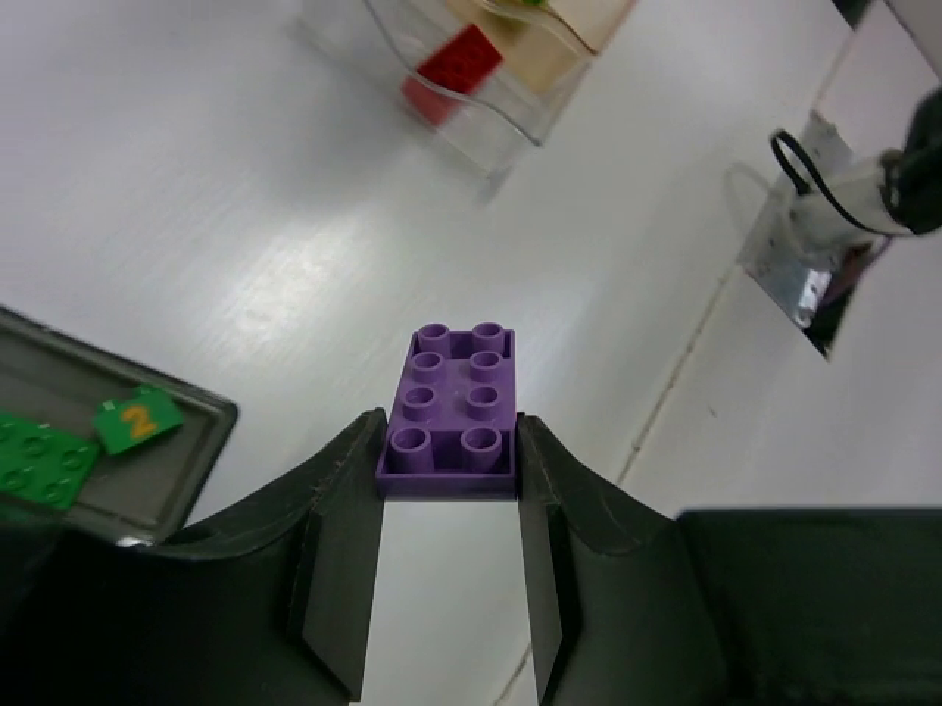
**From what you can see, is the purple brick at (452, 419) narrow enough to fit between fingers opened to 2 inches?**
yep

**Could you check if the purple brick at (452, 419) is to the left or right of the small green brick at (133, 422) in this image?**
right

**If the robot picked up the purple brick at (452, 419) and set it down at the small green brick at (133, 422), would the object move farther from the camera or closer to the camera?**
farther

